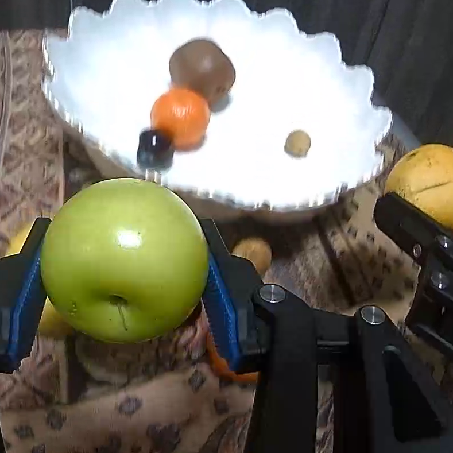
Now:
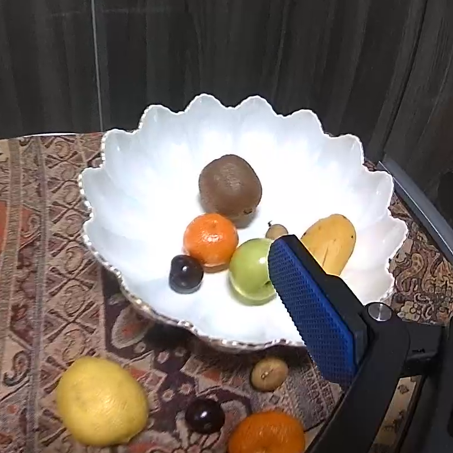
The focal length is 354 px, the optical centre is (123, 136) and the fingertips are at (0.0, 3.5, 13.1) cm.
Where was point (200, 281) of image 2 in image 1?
[170, 155]
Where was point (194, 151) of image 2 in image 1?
[165, 34]
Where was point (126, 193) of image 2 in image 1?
[92, 68]
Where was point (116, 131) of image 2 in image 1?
[85, 11]
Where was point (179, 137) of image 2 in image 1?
[150, 20]
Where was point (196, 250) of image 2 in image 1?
[165, 123]
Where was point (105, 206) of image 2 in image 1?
[70, 77]
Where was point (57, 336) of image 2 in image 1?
[11, 212]
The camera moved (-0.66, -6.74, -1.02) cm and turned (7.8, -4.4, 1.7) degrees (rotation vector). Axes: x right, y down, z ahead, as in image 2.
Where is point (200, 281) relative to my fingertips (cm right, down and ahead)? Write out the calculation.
In image 1: (170, 155)
Lens distortion: too large to triangulate
Depth by eye ≈ 25.6 cm
Right of the camera ≈ 6.0 cm
Down from the camera ≈ 11.3 cm
From the fingertips = (right, down, depth) − fingertips = (6.0, 11.3, 25.6) − (0.0, 3.5, 13.1) = (6.0, 7.8, 12.5) cm
Would the fingertips close on that exact spot? no
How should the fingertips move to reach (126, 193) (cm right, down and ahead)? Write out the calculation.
In image 1: (92, 68)
Lens distortion: small
With the camera's turn undone = (92, 68) rotated by (-7.8, 4.4, -1.7) degrees = (118, 118)
Disparity in y = 118 − 193 = -75 px
Pixels from centre = 118 − 136 = -18 px
Depth = (focal length × move down − pixels from centre × move ahead) / disparity = (354 × (-6.74) − (-18) × (-1.02)) / (-75) = (-2385.96 − 18.36) / (-75) = -2404.32 / (-75) = 32.1 cm
Right of the camera = (x − centre x) × depth / focal length = (126 − 123) × 32.1 / 354 = 0.3 cm
Down from the camera = (y − centre y) × depth / focal length = (193 − 136) × 32.1 / 354 = 5.2 cm
From the fingertips = (right, down, depth) − fingertips = (0.3, 5.2, 32.1) − (0.0, 3.5, 13.1) = (0.3, 1.7, 19.0) cm
Would the fingertips close on that exact spot? no
